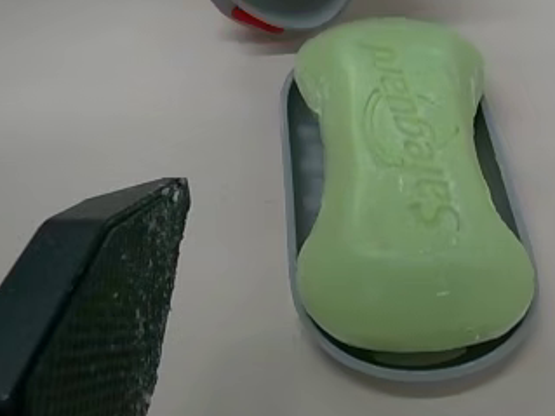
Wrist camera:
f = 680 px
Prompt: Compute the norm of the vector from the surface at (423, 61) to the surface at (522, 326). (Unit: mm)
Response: 70 millimeters.

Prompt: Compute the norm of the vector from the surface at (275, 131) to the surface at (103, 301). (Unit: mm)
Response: 126 millimeters.

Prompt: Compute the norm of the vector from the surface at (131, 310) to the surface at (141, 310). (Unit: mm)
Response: 4 millimeters.

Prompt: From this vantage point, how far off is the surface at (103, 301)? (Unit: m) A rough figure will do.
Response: 0.07 meters.

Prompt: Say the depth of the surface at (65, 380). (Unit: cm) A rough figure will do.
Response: 7 centimeters.

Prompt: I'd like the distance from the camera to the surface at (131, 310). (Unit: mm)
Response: 83 millimeters.

